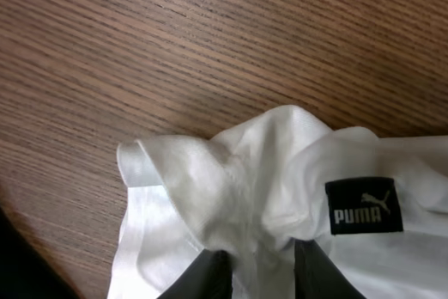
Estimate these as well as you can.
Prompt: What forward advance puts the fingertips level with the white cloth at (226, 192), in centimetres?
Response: The white cloth at (226, 192) is 1.2 centimetres ahead.

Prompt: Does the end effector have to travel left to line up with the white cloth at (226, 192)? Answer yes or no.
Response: Yes

